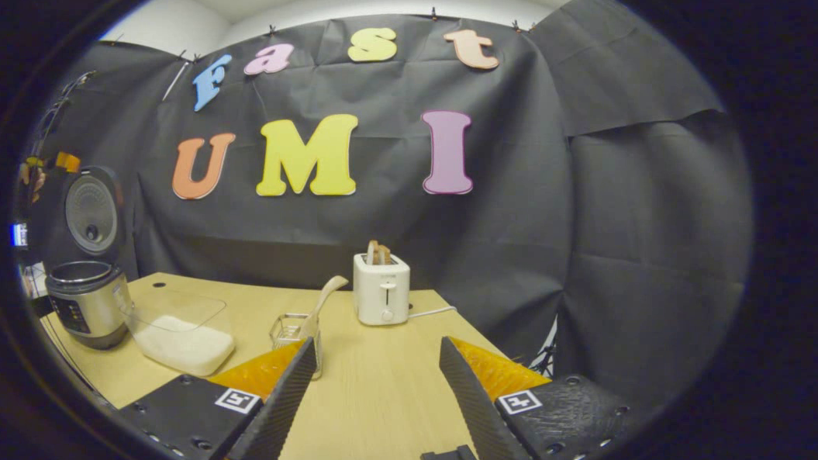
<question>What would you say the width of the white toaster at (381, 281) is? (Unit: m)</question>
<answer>Around 0.126m.</answer>
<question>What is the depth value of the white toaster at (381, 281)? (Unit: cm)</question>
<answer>Around 55.2cm.</answer>
